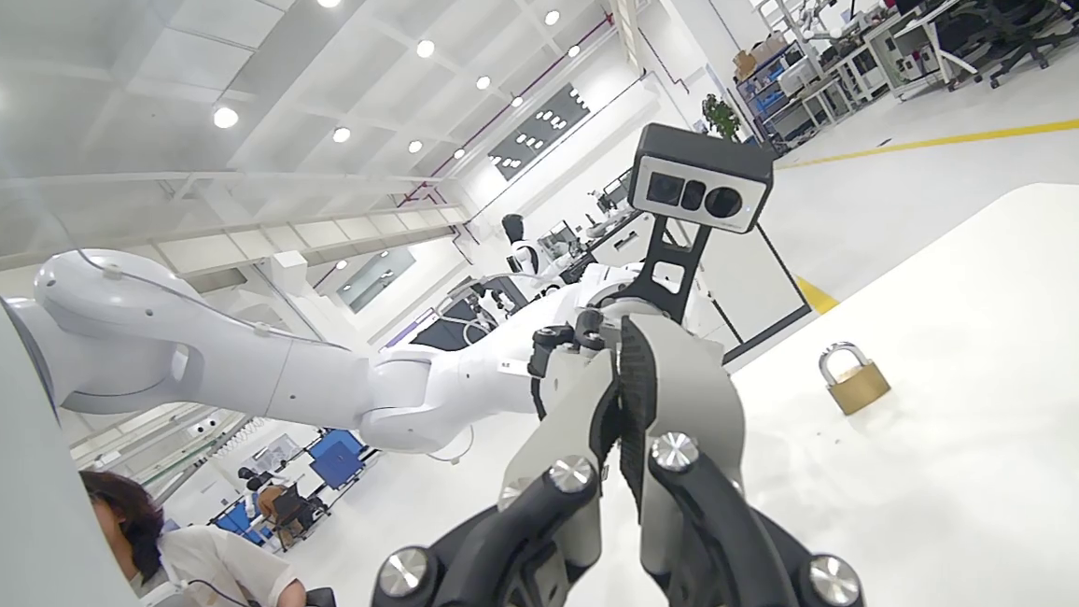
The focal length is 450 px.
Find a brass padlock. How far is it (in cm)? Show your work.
Location: (860, 384)
Edge pixels: (829, 389), (870, 361)
Size in the image = √((870 - 829)² + (389 - 361)²) = 50 px
Physical size ≈ 4.2 cm
Depth = focal length × physical size / size in the image = 450 × 4.2 / 50 = 37.8 cm
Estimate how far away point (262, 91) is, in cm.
364.8
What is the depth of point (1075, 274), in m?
0.337
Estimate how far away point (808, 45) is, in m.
5.467
